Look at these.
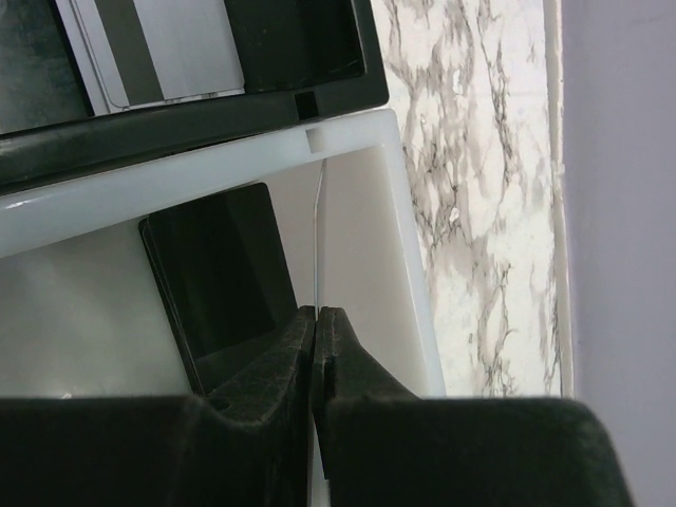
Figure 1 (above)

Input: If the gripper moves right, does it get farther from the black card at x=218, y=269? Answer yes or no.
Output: Yes
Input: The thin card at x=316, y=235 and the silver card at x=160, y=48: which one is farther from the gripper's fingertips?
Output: The silver card
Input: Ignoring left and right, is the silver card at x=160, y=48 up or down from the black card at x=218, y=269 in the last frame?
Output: Up
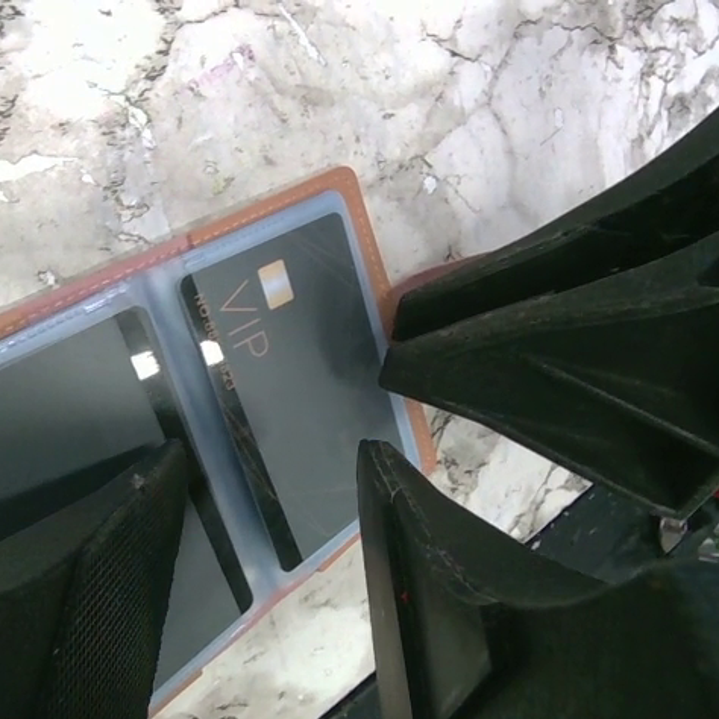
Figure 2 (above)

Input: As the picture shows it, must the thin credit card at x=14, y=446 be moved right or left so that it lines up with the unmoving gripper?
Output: Right
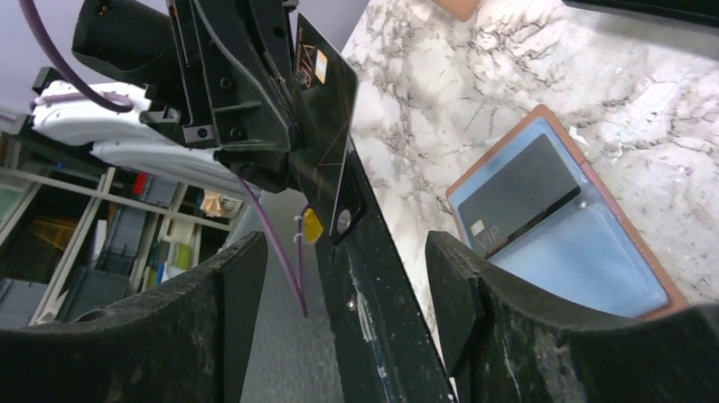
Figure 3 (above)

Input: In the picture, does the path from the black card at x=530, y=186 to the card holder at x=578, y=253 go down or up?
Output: Down
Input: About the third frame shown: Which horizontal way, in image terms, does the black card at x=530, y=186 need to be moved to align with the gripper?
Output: Left
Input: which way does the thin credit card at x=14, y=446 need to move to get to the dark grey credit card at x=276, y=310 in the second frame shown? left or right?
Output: Right
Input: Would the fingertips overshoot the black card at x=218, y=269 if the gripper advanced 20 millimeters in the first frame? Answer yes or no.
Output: No
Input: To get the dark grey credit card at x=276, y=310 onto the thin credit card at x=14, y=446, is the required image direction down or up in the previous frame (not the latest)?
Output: Down
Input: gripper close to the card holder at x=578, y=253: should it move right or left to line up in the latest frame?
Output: Right
